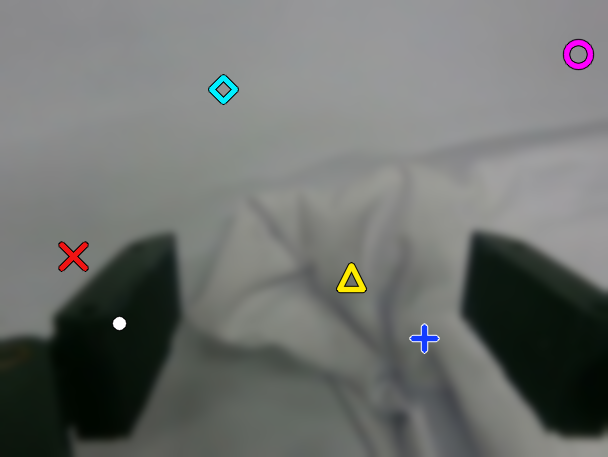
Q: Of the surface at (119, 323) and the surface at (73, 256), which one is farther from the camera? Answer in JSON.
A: {"answer": "surface at (73, 256)"}
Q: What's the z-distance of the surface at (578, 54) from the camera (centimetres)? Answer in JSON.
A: {"answer_cm": 20.1}
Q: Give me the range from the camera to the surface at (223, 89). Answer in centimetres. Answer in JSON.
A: {"answer_cm": 13.5}
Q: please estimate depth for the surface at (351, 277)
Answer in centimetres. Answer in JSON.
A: {"answer_cm": 11.3}
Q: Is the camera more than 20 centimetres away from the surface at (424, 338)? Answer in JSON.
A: {"answer": false}
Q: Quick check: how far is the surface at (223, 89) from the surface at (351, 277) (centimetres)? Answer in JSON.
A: {"answer_cm": 7.4}
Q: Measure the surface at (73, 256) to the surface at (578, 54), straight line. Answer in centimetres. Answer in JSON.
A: {"answer_cm": 23.1}
